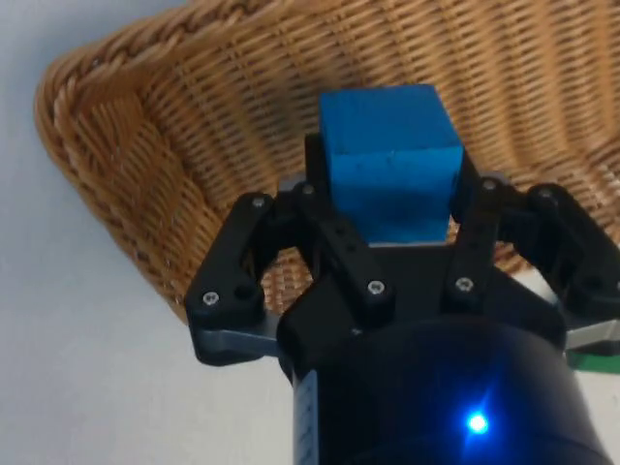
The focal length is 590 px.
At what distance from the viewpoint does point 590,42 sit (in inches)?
11.57

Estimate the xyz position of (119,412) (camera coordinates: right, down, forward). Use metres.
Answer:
(-0.157, 0.138, 0.485)

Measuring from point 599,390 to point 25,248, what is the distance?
471 mm

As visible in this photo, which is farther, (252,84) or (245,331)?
(252,84)

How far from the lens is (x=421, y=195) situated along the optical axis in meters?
0.198

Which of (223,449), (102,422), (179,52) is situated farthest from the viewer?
(223,449)

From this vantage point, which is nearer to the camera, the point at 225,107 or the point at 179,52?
the point at 179,52

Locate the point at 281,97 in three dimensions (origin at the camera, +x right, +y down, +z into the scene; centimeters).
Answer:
(-1.5, -7.4, 30.0)

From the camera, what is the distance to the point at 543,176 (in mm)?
329

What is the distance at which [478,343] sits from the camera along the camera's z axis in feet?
0.382

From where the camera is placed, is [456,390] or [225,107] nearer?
[456,390]

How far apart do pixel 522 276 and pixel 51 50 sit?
332 millimetres

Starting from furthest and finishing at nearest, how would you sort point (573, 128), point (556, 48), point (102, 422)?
point (102, 422) → point (573, 128) → point (556, 48)

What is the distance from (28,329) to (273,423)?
215 millimetres

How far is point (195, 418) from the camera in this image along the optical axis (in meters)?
0.500

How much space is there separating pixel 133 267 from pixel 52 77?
16.8 centimetres

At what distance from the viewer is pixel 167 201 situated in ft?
0.996

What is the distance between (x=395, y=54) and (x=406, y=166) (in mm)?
119

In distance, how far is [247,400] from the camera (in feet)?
1.601

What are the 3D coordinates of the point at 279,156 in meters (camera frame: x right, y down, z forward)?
(-0.018, -0.047, 0.319)

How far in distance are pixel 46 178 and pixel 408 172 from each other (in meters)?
0.230

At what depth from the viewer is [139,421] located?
49.7 centimetres

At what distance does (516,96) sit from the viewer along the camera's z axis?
30.7 centimetres
